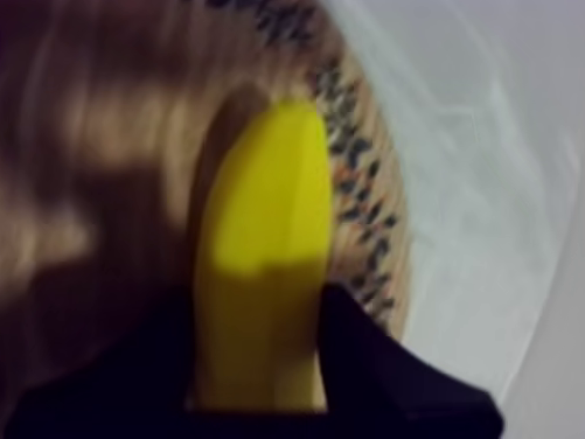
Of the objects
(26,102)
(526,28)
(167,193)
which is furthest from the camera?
(526,28)

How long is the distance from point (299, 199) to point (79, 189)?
0.055 metres

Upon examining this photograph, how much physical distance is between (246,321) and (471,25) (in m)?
0.157

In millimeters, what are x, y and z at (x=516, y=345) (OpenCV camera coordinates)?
(150, 83, 268)

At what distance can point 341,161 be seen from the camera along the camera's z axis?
0.136m

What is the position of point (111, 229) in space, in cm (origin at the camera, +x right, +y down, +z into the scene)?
(-4.4, 0.2, 10.6)

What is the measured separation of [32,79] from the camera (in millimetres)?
86

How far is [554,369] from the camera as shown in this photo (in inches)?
12.77

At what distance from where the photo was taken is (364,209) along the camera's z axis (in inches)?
5.67

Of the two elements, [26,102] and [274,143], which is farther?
[274,143]

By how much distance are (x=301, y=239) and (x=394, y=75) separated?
0.074 m

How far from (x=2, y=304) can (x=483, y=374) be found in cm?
25.4

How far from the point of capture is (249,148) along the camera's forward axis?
0.115 metres

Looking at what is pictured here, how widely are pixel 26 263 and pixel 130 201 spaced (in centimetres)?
3.0

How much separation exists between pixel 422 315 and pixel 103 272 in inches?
5.43

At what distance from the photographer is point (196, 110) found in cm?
11.1

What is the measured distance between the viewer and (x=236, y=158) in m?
0.116

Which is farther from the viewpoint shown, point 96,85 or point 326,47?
point 326,47

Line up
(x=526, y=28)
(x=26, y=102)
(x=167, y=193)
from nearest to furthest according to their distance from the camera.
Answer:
(x=26, y=102), (x=167, y=193), (x=526, y=28)

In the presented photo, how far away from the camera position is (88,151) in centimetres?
9.8

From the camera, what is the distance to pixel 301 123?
11.6cm

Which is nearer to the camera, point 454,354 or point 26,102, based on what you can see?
point 26,102

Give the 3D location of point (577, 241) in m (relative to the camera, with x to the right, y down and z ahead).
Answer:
(0.224, 0.017, 0.306)
